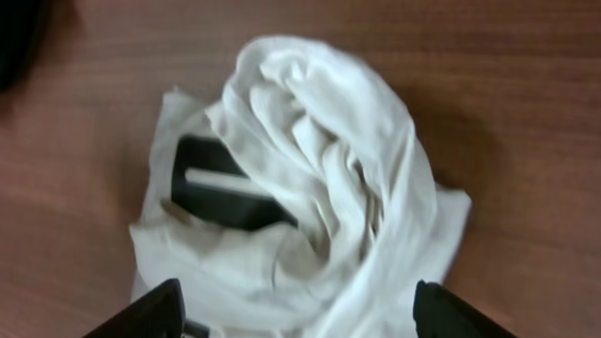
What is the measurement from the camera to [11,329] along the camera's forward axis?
13.72 inches

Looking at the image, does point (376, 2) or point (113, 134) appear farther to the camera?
point (113, 134)

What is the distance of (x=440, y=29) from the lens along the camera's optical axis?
0.679 ft

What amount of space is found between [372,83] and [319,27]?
0.345ft

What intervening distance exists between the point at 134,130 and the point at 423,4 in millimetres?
244

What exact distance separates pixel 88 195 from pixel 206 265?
0.208 meters

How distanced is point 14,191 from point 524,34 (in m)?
0.463

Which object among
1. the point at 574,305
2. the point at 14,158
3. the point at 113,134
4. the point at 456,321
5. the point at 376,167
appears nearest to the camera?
the point at 456,321

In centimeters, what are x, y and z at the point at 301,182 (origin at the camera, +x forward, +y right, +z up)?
(17.5, 0.0, -0.7)

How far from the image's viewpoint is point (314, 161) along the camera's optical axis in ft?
0.547

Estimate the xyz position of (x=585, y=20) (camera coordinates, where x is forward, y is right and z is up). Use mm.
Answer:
(179, 150, 78)

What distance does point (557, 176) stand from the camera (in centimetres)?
18.0

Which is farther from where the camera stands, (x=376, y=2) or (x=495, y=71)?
(x=376, y=2)

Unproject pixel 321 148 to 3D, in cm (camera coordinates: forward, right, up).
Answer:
(16.6, 1.0, 1.0)

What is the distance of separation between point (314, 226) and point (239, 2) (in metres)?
0.190

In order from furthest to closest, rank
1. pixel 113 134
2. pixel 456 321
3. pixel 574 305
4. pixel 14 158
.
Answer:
pixel 14 158
pixel 113 134
pixel 574 305
pixel 456 321

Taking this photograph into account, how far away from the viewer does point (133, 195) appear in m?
0.295

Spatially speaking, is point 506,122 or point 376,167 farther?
point 506,122

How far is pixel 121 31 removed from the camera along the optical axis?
31.3cm

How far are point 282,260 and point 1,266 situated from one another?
1.200 feet

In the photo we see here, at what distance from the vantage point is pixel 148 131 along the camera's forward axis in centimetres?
29.3

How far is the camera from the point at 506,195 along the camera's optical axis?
0.619ft

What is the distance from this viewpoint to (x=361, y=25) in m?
0.226
